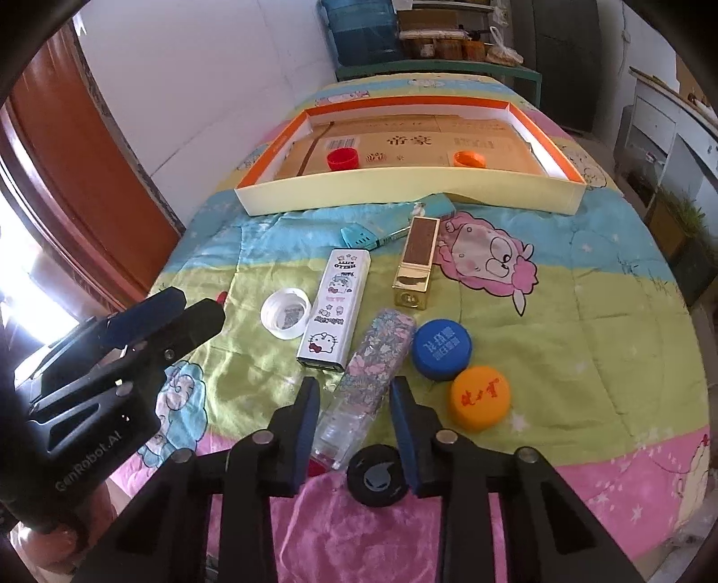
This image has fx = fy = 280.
How wide do my fingers need to spread to hold the gold box? In centimeters, please. 1.8 centimetres
